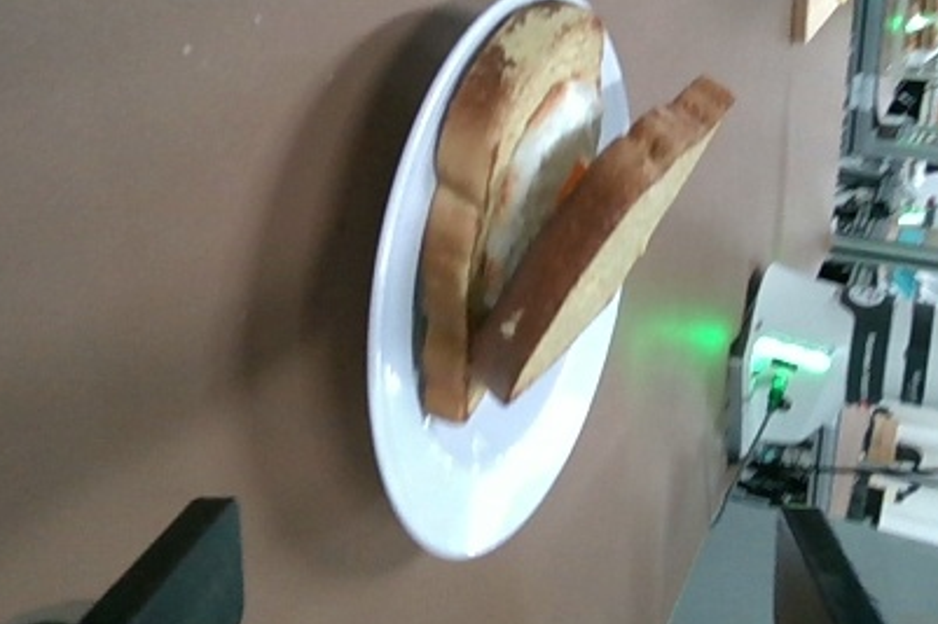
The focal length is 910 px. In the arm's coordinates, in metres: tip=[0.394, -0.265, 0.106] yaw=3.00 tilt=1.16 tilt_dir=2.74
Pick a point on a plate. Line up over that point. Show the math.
Plate: at (464, 484)
Spot straight below the gripper: (74, 424)
Error right in the image ≈ 0.134 m
Error up in the image ≈ -0.098 m
Image right, in the arm's axes = (cos(yaw), sin(yaw)) = (cos(3.00), sin(3.00)) = (-0.990, 0.141)
Image up, in the arm's axes = (-sin(yaw), cos(yaw)) = (-0.141, -0.990)
Move = error right × image right + error up × image up = 0.134 × (-0.990, 0.141) + (-0.098) × (-0.141, -0.990) = (-0.119, 0.116) m
New position = tip + move = (0.394, -0.265) + (-0.119, 0.116) = (0.275, -0.149) m
Distance to move = √((-0.119)² + 0.116²) = 0.166 m
Lined up before moving (within 0.02 m)? 0.166 ≥ 0.02, so no
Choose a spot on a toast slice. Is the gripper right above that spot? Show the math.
Toast slice: at (585, 251)
Spot straight below the gripper: (74, 424)
Error right in the image ≈ 0.118 m
Error up in the image ≈ 0.013 m
Image right, in the arm's axes = (cos(yaw), sin(yaw)) = (cos(3.00), sin(3.00)) = (-0.990, 0.141)
Image up, in the arm's axes = (-sin(yaw), cos(yaw)) = (-0.141, -0.990)
Move = error right × image right + error up × image up = 0.118 × (-0.990, 0.141) + 0.013 × (-0.141, -0.990) = (-0.119, 0.004) m
New position = tip + move = (0.394, -0.265) + (-0.119, 0.004) = (0.275, -0.261) m
Distance to move = √((-0.119)² + 0.004²) = 0.119 m
Lined up (within 0.02 m)? 0.119 ≥ 0.02, so no
